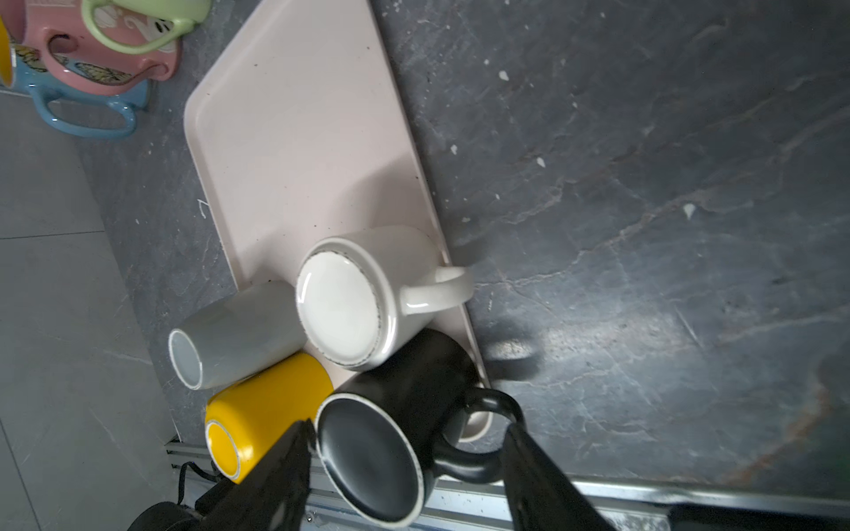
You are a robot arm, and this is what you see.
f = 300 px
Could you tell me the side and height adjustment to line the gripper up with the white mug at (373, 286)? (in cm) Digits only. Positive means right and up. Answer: (-1.6, 0.2)
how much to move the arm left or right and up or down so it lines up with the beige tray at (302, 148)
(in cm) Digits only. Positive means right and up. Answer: (-9.3, 5.3)
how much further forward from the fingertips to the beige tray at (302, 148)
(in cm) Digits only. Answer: 23.6
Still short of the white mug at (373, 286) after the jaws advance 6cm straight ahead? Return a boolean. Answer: True
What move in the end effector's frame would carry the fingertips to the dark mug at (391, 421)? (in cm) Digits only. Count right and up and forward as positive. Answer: (-0.6, -5.8, 4.9)
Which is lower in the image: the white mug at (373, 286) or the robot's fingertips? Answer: The robot's fingertips
